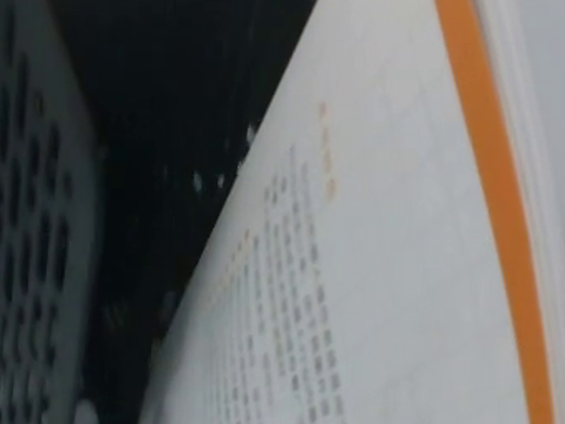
Along the camera's viewing axis, pixel x=0, y=348 is 0.337 m out.
As for pixel x=35, y=183 and pixel x=195, y=57, the farther away is pixel x=195, y=57.
From the lens, pixel x=24, y=338 is about 0.311 m away.
From the viewpoint, pixel x=7, y=308 is farther than pixel x=57, y=155 by approximately 0.061 m.
Pixel x=4, y=170 lies at roughly 0.295 m from the camera.
